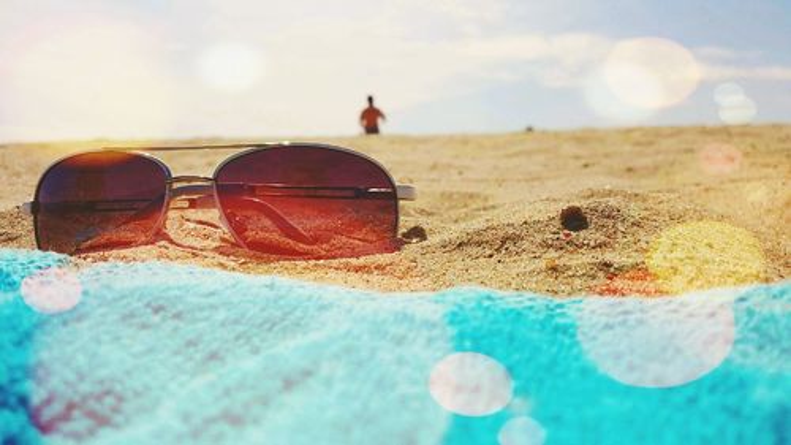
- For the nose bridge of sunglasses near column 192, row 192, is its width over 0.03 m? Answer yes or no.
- no
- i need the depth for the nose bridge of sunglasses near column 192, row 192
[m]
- That's 0.412 m.
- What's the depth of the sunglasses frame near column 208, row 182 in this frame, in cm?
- Roughly 42.0 cm.
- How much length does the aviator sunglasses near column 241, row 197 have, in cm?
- Estimated 14.2 cm.
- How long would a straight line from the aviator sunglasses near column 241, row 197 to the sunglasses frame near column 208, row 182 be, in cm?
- I'd say 1.7 cm.
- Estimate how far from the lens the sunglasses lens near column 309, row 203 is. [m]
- The camera is 0.412 m from the sunglasses lens near column 309, row 203.
